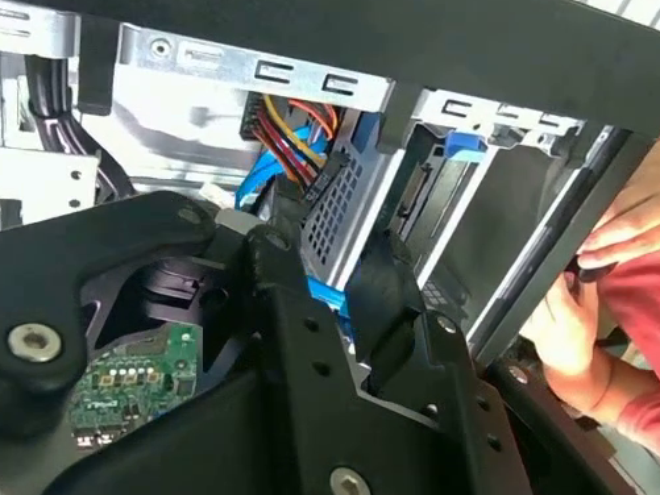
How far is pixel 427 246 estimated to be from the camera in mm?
250

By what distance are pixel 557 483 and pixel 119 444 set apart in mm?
81

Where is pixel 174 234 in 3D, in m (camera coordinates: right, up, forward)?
(-0.032, 0.003, 0.104)

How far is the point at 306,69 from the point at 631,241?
17.30 inches

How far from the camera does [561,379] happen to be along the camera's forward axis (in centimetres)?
71.3

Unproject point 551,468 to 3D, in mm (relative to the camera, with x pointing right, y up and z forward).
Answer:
(43, -43, 102)

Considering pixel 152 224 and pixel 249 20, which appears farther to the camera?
pixel 249 20

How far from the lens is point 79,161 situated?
0.501 ft

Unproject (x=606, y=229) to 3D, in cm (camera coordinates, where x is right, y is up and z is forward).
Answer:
(25.0, 1.6, 48.8)

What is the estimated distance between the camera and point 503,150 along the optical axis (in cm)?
29.0

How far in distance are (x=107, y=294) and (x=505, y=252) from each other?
23.0 cm

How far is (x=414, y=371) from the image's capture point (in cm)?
11.3

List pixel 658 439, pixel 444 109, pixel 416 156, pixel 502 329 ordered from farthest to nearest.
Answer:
pixel 658 439 → pixel 502 329 → pixel 416 156 → pixel 444 109

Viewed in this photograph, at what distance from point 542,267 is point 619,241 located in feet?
0.927

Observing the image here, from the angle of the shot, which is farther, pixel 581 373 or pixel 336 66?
pixel 581 373

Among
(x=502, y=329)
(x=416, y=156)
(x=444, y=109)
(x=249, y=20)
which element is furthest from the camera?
(x=502, y=329)

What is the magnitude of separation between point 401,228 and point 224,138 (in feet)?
0.542

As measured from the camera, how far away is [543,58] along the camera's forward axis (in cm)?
18.2

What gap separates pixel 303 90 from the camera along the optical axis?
0.161m

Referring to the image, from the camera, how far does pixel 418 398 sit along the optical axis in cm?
10.5

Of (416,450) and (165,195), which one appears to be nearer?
(416,450)

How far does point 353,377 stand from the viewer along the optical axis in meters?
0.086

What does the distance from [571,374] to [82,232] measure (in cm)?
71.1
